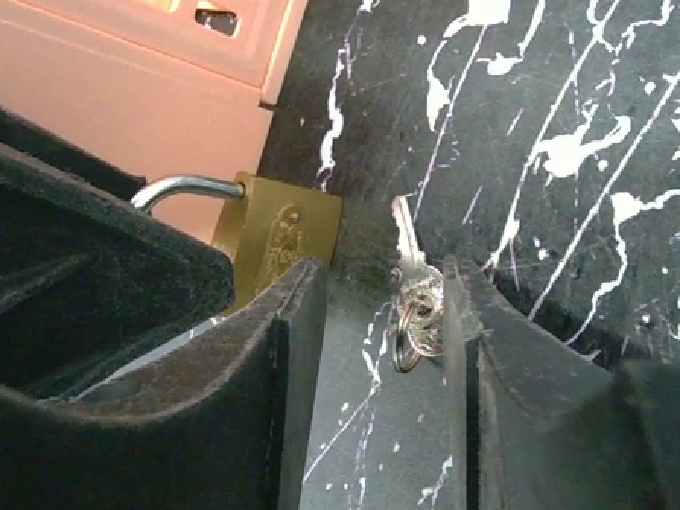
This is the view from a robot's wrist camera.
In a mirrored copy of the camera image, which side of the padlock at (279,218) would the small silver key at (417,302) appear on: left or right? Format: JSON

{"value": "left"}

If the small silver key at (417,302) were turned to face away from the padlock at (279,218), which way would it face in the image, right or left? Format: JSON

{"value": "right"}

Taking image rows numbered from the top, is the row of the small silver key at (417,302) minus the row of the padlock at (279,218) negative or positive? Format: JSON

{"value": "positive"}

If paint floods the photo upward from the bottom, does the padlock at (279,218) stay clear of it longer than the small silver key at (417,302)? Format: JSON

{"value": "yes"}

